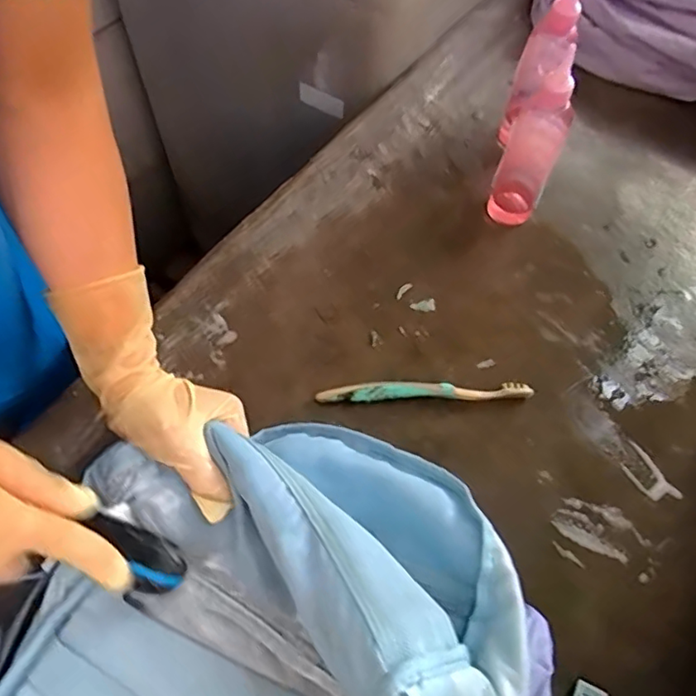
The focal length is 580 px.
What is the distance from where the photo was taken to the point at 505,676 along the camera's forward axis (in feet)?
1.10

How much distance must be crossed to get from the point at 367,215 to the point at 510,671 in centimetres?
42.2

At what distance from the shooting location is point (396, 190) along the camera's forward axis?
2.016 ft

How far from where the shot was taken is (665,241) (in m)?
0.61

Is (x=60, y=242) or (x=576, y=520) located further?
(x=576, y=520)

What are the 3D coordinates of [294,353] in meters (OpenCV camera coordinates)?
(-0.048, 0.005, 0.525)

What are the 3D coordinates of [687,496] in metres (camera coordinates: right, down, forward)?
(0.283, 0.124, 0.476)

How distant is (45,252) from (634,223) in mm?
559

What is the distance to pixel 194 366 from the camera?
1.685 feet

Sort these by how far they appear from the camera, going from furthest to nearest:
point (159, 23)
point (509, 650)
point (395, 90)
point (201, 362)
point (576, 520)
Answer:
point (159, 23) > point (395, 90) > point (201, 362) > point (576, 520) > point (509, 650)

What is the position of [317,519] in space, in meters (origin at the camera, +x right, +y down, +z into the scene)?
(-0.018, 0.105, 0.357)

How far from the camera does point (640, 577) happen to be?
44.9cm

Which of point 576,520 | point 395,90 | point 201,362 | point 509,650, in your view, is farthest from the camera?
point 395,90

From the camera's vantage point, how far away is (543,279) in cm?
57.2

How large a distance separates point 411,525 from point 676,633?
22.5cm

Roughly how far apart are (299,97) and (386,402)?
1.521ft

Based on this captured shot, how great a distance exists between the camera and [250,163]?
3.019 ft

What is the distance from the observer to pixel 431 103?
67.4cm

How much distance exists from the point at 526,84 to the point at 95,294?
47.7cm

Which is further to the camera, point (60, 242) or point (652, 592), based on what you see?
point (652, 592)

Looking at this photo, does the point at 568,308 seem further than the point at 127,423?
Yes

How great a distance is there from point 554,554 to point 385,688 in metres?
0.22

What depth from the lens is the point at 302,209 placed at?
0.58 metres
